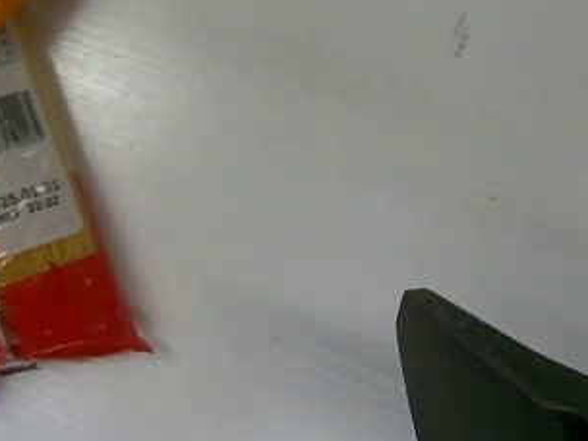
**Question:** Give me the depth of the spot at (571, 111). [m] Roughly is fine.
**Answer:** 0.30 m

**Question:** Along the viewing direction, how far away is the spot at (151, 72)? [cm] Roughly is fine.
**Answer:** 30 cm

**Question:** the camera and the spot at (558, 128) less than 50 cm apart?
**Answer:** Yes

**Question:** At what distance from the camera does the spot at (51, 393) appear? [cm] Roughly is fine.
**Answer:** 31 cm

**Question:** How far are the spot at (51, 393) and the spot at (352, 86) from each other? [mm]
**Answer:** 175 mm

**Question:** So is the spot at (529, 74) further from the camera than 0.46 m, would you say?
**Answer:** No

